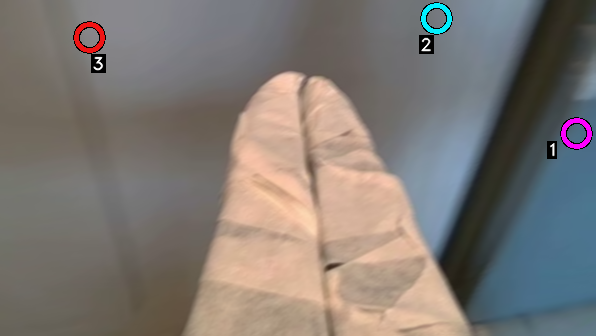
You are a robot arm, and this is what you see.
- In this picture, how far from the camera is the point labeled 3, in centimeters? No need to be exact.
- roughly 60 centimetres
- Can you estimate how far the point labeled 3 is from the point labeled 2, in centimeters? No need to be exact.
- roughly 38 centimetres
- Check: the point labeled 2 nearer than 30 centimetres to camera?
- no
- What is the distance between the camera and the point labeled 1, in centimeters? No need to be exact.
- roughly 78 centimetres
